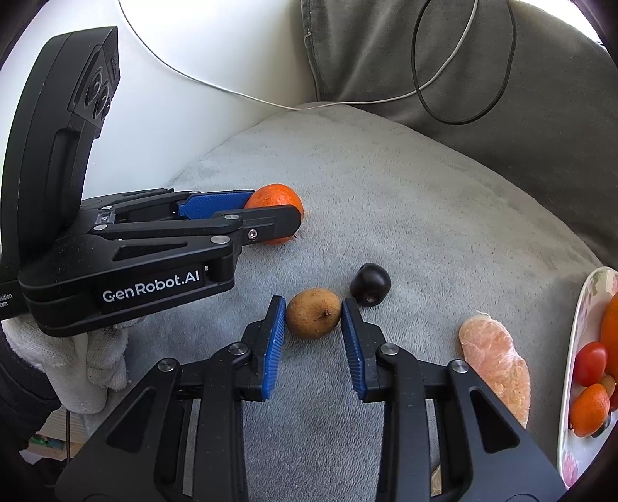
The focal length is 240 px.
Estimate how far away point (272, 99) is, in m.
0.29
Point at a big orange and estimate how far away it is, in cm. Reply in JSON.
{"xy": [275, 194], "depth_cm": 14.9}
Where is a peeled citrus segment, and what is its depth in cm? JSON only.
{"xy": [490, 353], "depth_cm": 8.7}
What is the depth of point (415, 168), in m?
0.19
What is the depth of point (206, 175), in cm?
23.2
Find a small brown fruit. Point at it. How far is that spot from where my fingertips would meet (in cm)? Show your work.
Where the fingertips would meet: pixel (312, 309), depth ≈ 12.9 cm
Small brown fruit: pixel (312, 314), depth ≈ 11.0 cm
Forward = object depth - fingertip depth = 11.0 - 12.9 = -1.9 cm
Right of the fingertips ≈ 0.0 cm
Down from the fingertips ≈ -0.3 cm
Straight-line distance = sqrt(forward^2 + right^2 + down^2) = sqrt((-1.9)^2 + 0.0^2 + (-0.3)^2) = 1.9 cm
